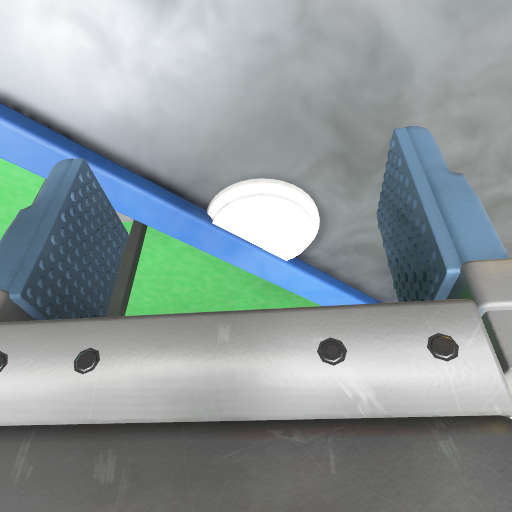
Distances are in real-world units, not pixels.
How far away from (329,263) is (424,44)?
0.210 metres

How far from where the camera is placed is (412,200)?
0.095 m

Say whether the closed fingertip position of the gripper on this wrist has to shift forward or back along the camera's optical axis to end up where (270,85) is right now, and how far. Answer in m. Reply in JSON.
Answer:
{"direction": "forward", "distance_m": 0.106}

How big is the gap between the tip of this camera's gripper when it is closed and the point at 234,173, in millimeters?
166

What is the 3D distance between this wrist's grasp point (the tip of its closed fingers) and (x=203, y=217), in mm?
185

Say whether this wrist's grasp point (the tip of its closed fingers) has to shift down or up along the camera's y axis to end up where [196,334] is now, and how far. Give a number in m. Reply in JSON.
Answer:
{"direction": "down", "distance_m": 0.037}

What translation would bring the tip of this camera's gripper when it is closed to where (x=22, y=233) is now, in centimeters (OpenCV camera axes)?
(-5.7, 1.7, -3.0)

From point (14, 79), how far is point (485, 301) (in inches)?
10.98

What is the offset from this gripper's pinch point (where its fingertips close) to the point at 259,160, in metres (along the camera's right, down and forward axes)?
(0.008, -0.048, 0.151)

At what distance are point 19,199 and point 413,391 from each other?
5.656 ft

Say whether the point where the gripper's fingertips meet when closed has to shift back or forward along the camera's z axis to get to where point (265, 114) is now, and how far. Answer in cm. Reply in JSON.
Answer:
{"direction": "forward", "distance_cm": 12.1}

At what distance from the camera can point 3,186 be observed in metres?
1.421

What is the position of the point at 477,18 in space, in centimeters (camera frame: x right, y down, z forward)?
(12.1, -13.0, 20.5)

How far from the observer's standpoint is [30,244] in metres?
0.097

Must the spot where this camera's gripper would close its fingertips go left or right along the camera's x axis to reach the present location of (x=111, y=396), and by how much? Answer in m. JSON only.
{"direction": "left", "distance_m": 0.019}

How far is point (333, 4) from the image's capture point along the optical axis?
20.0cm

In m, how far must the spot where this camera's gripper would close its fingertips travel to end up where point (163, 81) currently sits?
0.145

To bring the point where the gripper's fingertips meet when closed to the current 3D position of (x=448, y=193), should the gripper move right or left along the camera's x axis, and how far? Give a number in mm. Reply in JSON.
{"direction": "right", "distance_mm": 51}

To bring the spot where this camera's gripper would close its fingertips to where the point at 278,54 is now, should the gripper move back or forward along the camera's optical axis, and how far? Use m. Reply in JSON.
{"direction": "forward", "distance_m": 0.091}

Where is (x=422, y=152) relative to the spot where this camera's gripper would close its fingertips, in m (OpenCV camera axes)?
(0.049, -0.005, -0.029)
